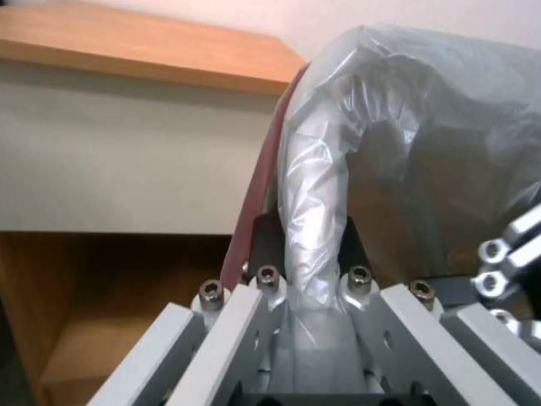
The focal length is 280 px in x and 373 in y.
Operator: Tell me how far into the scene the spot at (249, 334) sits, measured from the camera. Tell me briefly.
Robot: 7.9cm, roughly.
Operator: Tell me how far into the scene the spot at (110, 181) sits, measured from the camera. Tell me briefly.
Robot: 30.2cm, roughly.
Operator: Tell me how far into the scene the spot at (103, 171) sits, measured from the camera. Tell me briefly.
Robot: 29.6cm, roughly.
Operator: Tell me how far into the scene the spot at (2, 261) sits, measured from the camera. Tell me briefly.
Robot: 33.6cm, roughly.
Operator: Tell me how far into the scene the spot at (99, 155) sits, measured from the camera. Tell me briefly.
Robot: 28.9cm, roughly.
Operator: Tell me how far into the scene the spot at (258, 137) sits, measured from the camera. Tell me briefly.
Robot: 31.7cm, roughly.
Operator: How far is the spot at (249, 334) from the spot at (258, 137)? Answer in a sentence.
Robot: That's roughly 25.2cm.
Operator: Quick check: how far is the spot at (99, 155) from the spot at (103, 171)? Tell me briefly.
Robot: Roughly 1.4cm in a straight line.
